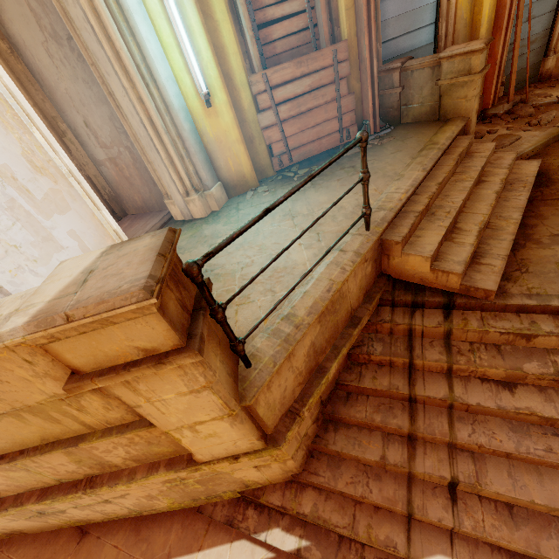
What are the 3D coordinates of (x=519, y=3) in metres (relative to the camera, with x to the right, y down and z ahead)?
(4.05, -4.66, 4.72)

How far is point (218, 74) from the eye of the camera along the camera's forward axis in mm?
3939

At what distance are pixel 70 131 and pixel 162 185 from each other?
193 cm

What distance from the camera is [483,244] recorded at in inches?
126

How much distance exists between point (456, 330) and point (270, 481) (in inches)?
102

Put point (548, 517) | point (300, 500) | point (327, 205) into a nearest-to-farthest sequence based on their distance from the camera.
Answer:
point (548, 517) < point (300, 500) < point (327, 205)

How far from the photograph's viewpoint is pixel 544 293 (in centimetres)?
270

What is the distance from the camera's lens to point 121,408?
194cm

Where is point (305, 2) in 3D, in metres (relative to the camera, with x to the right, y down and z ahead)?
(0.38, -4.14, 4.17)

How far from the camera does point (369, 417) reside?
2.95 metres

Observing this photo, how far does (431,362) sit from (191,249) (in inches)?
127

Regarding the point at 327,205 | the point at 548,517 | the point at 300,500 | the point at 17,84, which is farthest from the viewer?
the point at 17,84

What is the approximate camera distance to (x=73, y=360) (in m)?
1.41

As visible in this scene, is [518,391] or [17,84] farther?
[17,84]

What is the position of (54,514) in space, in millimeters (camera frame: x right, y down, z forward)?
(-2452, 2557, 3047)

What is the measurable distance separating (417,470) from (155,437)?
2.38 m

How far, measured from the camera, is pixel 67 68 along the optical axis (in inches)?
157

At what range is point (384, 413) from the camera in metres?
2.93

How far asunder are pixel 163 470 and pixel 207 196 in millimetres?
3698

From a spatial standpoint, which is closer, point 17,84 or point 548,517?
point 548,517

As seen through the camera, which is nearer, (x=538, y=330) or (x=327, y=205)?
(x=538, y=330)

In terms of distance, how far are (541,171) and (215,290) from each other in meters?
5.04

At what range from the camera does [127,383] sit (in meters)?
1.57
